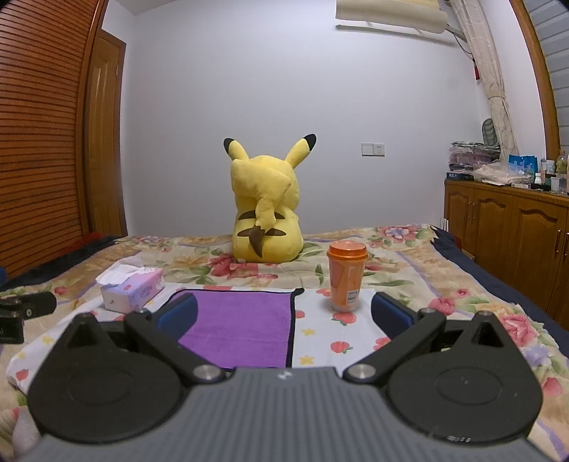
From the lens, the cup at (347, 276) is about 20.0 in away.
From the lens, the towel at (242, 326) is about 18.8 in away.
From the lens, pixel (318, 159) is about 71.9 in away.
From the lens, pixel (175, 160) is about 73.3 in away.
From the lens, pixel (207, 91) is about 68.1 in away.
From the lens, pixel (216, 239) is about 45.8 in away.
